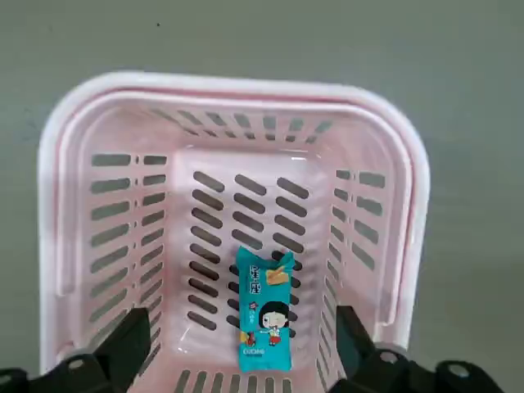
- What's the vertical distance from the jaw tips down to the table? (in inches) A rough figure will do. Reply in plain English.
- The tips are 6 in up.
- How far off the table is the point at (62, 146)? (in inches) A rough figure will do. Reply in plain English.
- Its height is 6 in.
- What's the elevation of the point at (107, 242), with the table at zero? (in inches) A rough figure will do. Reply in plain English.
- It's 4 in up.
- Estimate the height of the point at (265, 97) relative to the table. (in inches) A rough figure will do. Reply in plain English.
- Its height is 6 in.
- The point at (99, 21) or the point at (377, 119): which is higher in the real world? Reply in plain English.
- It's the point at (377, 119).
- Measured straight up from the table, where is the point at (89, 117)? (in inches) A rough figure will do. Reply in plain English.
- It's 6 in up.
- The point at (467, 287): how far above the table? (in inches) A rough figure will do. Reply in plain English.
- It's 0 in up.
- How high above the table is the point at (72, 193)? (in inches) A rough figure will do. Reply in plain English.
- It's 6 in up.
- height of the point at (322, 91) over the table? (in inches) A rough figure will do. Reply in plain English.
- Its height is 6 in.
